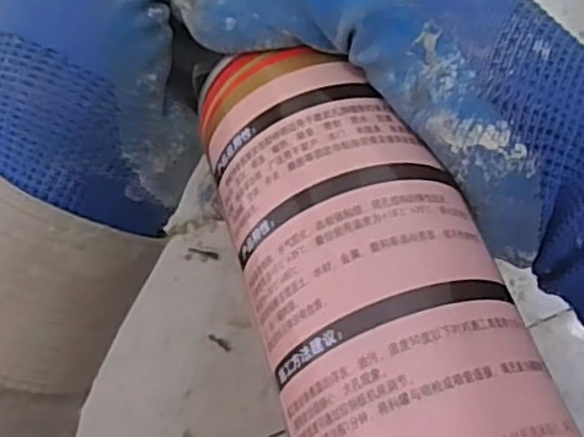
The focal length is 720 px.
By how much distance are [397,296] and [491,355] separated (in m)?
0.024

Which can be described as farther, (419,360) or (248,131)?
(248,131)

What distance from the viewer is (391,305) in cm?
15.6

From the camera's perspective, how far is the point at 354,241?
0.166 m

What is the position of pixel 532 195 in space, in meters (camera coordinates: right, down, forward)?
(0.063, -0.006, 0.183)

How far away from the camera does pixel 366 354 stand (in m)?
0.154

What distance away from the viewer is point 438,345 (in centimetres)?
15.1

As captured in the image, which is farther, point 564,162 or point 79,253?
point 79,253

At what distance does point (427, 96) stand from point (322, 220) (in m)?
0.040

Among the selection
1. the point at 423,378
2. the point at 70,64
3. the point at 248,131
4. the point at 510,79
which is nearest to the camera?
the point at 423,378

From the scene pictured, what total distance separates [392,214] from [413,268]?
1.5 centimetres

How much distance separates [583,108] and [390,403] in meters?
0.087

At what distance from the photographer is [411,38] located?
0.174 m

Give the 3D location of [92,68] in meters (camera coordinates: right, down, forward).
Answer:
(-0.058, -0.045, 0.219)

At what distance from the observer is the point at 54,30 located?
22.2cm

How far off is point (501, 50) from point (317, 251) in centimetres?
6.6

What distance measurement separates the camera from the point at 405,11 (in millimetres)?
173

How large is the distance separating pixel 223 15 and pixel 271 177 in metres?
0.048

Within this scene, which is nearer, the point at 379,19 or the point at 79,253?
the point at 379,19

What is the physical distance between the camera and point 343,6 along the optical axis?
17.8cm

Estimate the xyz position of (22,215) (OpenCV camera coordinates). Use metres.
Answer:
(-0.080, -0.001, 0.223)

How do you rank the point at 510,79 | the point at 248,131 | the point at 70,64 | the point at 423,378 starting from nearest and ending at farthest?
the point at 423,378 < the point at 510,79 < the point at 248,131 < the point at 70,64

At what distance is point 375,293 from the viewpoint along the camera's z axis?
15.9 centimetres
